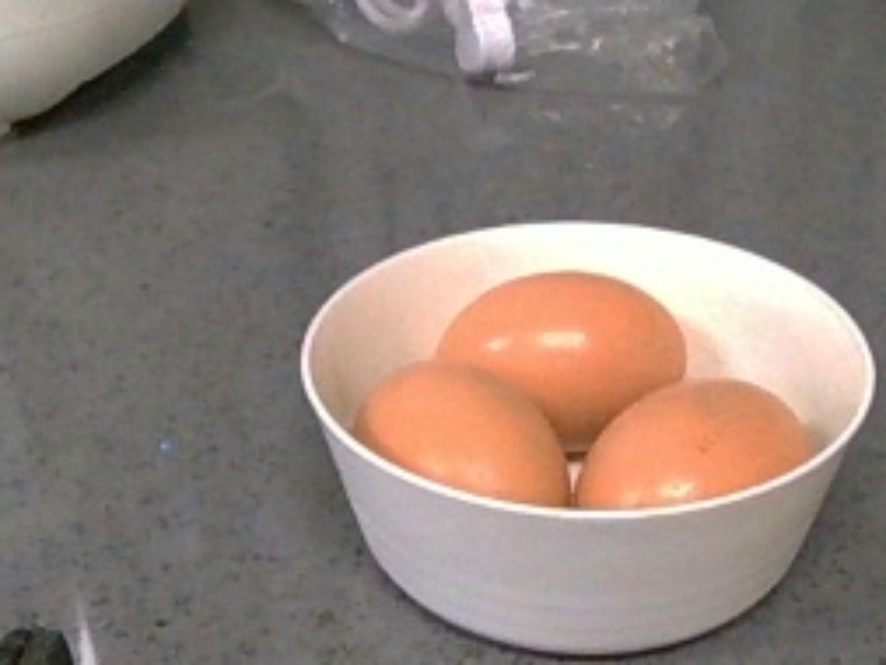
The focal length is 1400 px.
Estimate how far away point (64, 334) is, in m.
0.390
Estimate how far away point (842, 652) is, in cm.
27.9
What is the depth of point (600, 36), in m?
0.560
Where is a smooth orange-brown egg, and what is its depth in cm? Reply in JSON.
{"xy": [705, 435], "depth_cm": 26.8}
